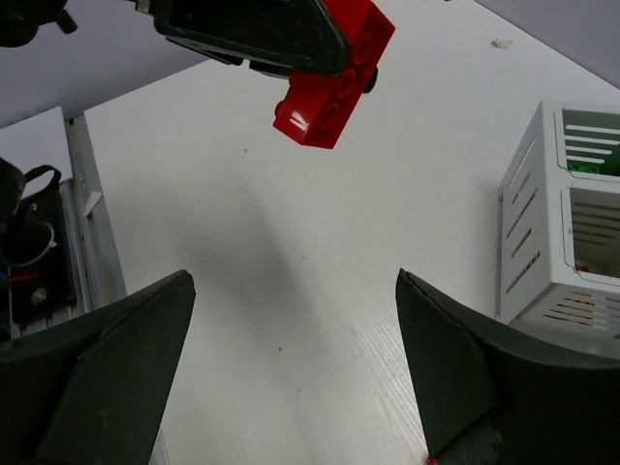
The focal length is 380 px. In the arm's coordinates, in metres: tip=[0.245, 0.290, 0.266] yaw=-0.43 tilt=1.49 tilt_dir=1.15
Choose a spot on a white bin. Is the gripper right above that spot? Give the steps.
White bin: pixel (560, 212)
Where the gripper would land: (334, 406)
Error right in the picture ~ 0.183 m
Error up in the picture ~ 0.107 m
Picture right, in the arm's axes = (cos(yaw), sin(yaw)) = (cos(-0.43), sin(-0.43)) = (0.909, -0.417)
Picture up, in the arm's axes = (-sin(yaw), cos(yaw)) = (0.417, 0.909)
Move = error right * picture right + error up * picture up = 0.183 * (0.909, -0.417) + 0.107 * (0.417, 0.909) = (0.211, 0.021) m
Goal = tip + move = (0.245, 0.290) + (0.211, 0.021) = (0.456, 0.311) m
Distance to move = sqrt(0.211**2 + 0.021**2) = 0.212 m
Lined up (within 0.02 m)? 0.212 >= 0.02, so no
